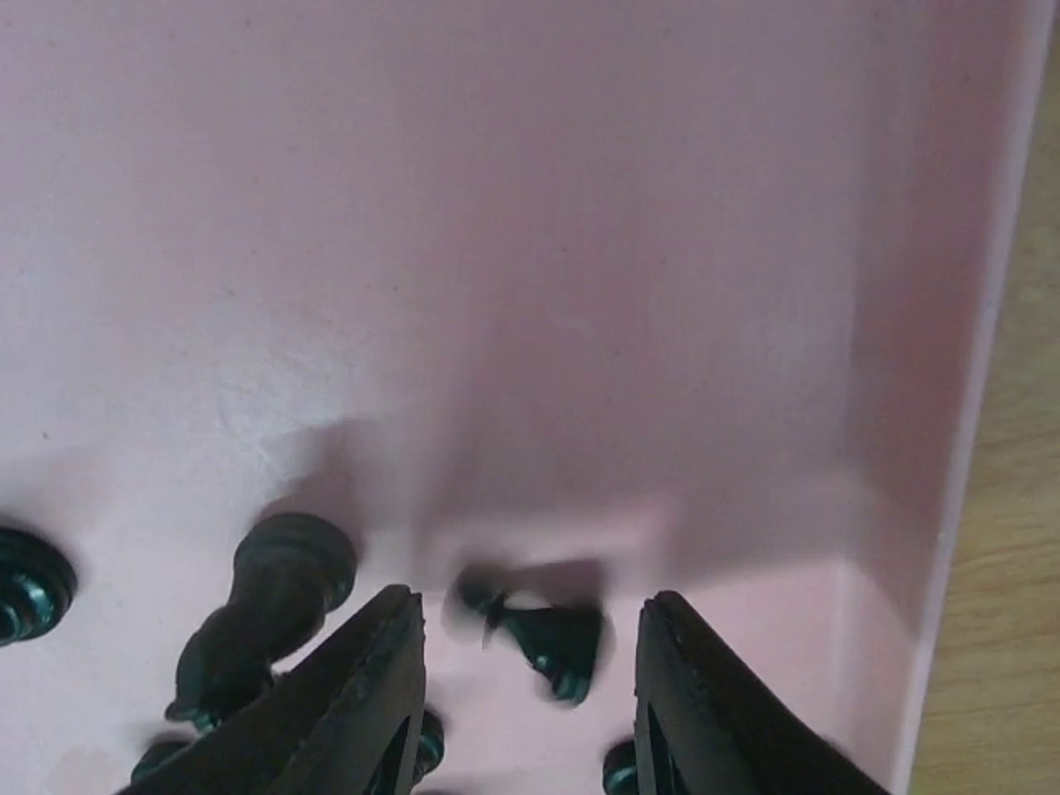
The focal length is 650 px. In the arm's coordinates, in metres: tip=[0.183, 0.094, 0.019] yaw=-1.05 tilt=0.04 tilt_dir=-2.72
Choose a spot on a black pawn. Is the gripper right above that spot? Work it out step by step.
Black pawn: at (38, 580)
Spot straight below the gripper: (538, 585)
Gap right in the image ≈ -0.075 m
Gap up in the image ≈ 0.005 m
Image right, in the arm's axes = (cos(yaw), sin(yaw)) = (cos(-1.05), sin(-1.05)) = (0.498, -0.867)
Image up, in the arm's axes = (-sin(yaw), cos(yaw)) = (0.867, 0.498)
Move = gap right × image right + gap up × image up = -0.075 × (0.498, -0.867) + 0.005 × (0.867, 0.498) = (-0.033, 0.068) m
New position = tip + move = (0.183, 0.094) + (-0.033, 0.068) = (0.150, 0.162) m
Distance to move = √((-0.033)² + 0.068²) = 0.076 m
Lined up (within 0.02 m)? 0.076 ≥ 0.02, so no
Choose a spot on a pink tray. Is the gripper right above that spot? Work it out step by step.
Pink tray: at (620, 285)
Spot straight below the gripper: (538, 585)
Gap right in the image ≈ 0.010 m
Gap up in the image ≈ 0.050 m
Image right, in the arm's axes = (cos(yaw), sin(yaw)) = (cos(-1.05), sin(-1.05)) = (0.498, -0.867)
Image up, in the arm's axes = (-sin(yaw), cos(yaw)) = (0.867, 0.498)
Move = gap right × image right + gap up × image up = 0.010 × (0.498, -0.867) + 0.050 × (0.867, 0.498) = (0.048, 0.016) m
New position = tip + move = (0.183, 0.094) + (0.048, 0.016) = (0.231, 0.110) m
Distance to move = √(0.048² + 0.016²) = 0.051 m
Lined up (within 0.02 m)? 0.051 ≥ 0.02, so no
